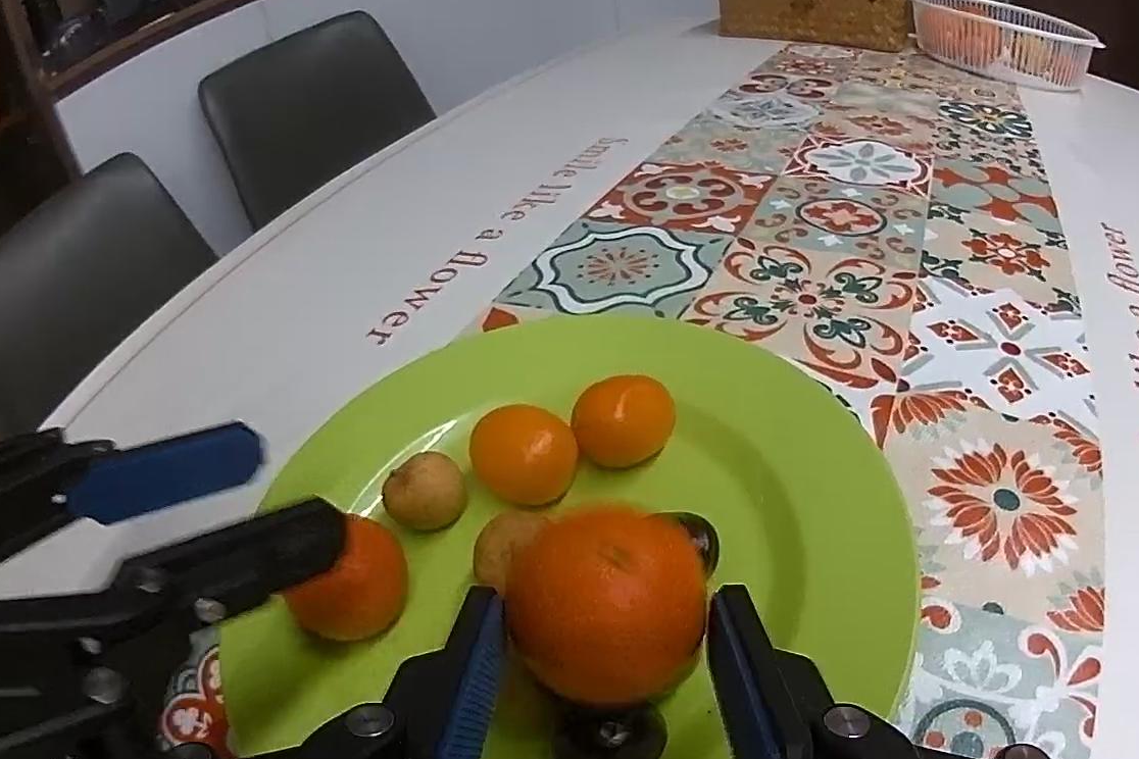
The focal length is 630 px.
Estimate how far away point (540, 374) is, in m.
0.24
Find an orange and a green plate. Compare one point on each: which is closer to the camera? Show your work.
Orange: pixel (605, 593), depth ≈ 10.4 cm
Green plate: pixel (798, 492), depth ≈ 18.8 cm
Comparison: 10.4 < 18.8
Answer: orange
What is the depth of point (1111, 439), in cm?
19.6
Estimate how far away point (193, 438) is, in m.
0.14
